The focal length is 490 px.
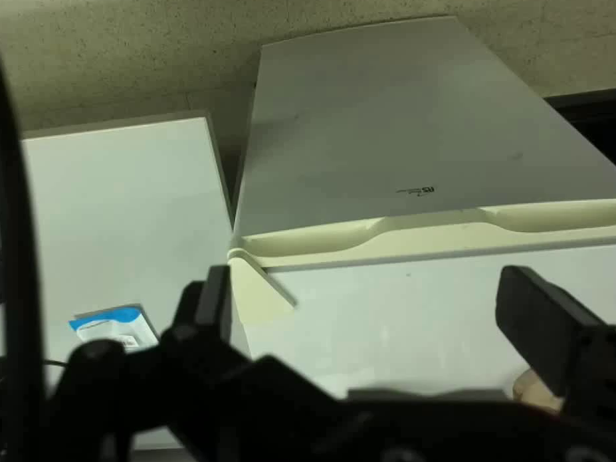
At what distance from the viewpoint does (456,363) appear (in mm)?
681

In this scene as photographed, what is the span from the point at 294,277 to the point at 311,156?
21.8 centimetres

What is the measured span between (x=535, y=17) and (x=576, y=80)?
8.66 inches

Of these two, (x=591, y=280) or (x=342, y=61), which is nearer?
(x=591, y=280)

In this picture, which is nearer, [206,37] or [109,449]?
[109,449]

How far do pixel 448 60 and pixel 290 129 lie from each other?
383mm

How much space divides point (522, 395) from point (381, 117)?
1.507 feet

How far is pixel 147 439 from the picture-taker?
1.006 m

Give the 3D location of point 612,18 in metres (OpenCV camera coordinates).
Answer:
(0.738, -0.517, 1.243)

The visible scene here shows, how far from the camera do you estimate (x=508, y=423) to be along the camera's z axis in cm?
9.3

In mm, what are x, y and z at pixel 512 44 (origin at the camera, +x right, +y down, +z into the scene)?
(516, -475, 1278)

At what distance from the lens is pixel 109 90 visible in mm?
1300

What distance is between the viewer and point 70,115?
1.339 m

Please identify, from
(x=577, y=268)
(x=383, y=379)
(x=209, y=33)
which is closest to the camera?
(x=577, y=268)

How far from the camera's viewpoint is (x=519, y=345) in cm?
15.4

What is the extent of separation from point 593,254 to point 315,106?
1.667 feet

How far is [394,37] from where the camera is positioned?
116.2 centimetres

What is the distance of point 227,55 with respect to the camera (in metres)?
1.256

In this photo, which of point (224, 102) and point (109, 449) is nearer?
point (109, 449)

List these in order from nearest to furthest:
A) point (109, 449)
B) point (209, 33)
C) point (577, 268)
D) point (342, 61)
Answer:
point (109, 449) → point (577, 268) → point (342, 61) → point (209, 33)

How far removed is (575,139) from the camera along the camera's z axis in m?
0.664

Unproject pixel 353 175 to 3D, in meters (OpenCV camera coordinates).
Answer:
(0.061, -0.076, 0.668)

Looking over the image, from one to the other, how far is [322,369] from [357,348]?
6.4 centimetres
